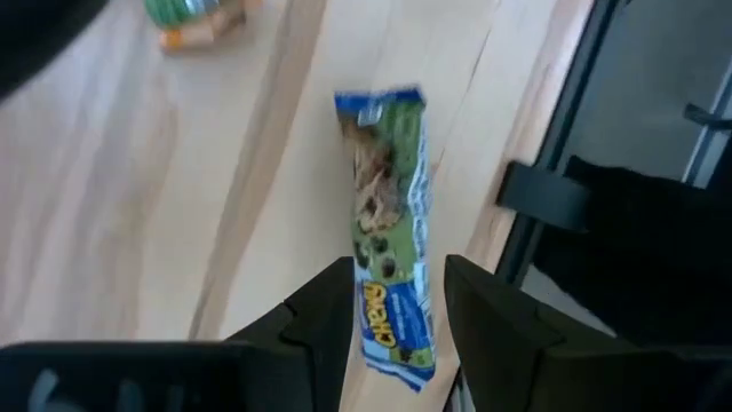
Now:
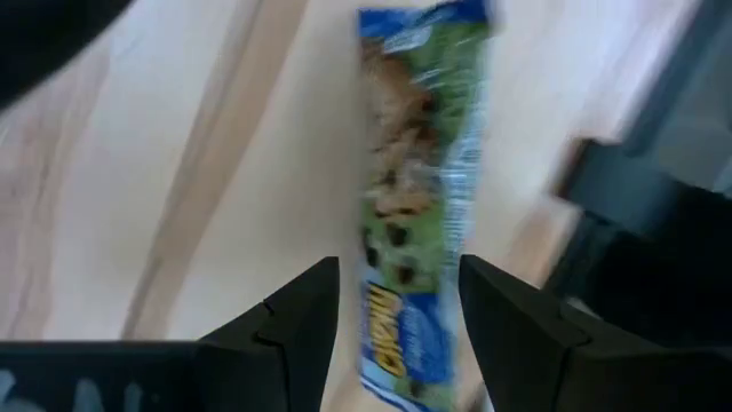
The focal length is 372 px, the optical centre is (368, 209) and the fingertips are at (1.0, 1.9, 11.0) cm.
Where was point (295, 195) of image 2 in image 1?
[305, 222]
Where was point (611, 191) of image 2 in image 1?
[534, 198]
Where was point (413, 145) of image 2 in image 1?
[381, 183]
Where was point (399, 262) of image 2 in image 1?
[382, 263]
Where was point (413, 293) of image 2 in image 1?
[394, 283]
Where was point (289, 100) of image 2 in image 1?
[296, 157]
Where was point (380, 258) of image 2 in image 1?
[368, 261]
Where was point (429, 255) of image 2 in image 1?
[403, 255]
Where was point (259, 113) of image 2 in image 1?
[276, 168]
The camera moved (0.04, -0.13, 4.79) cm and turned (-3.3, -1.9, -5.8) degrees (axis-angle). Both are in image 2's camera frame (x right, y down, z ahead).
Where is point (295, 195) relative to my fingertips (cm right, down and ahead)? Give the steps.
Same point in image 1: (305, 222)
Lens distortion: small
Without the rotation = (305, 222) rotated by (3.3, 1.9, 5.8) degrees = (318, 195)
Parallax in x = 318 - 295 = 23 px
Pixels from centre = 318 - 368 = -50 px
Depth = (focal length · move right - pixels from centre · move ahead) / parallax = (372 · 0.04 - (-50) · 4.79) / 23 = (14.88 - (-239.5)) / 23 = 254.38 / 23 = 11.1 cm
Right of the camera = (x - centre x) · depth / focal length = (295 - 368) · 11.1 / 372 = -2.2 cm
Down from the camera = (y - centre y) · depth / focal length = (195 - 209) · 11.1 / 372 = -0.4 cm
Offset = (right, down, depth) - fingertips = (-2.2, -0.4, 11.1) - (1.0, 1.9, 11.0) = (-3.2, -2.3, 0.1) cm
Between the fingers? no
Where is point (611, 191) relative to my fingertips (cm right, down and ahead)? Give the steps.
Same point in image 1: (534, 198)
Lens distortion: small
Without the rotation = (534, 198) rotated by (3.3, 1.9, 5.8) degrees = (551, 194)
Parallax in x = 551 - 611 = -60 px
Pixels from centre = 551 - 368 = 183 px
Depth = (focal length · move right - pixels from centre · move ahead) / parallax = (372 · 0.04 - 183 · 4.79) / (-60) = (14.88 - 876.57) / (-60) = -861.69 / (-60) = 14.4 cm
Right of the camera = (x - centre x) · depth / focal length = (611 - 368) · 14.4 / 372 = 9.4 cm
Down from the camera = (y - centre y) · depth / focal length = (191 - 209) · 14.4 / 372 = -0.7 cm
Offset = (right, down, depth) - fingertips = (9.4, -0.7, 14.4) - (1.0, 1.9, 11.0) = (8.4, -2.6, 3.4) cm
Between the fingers? no
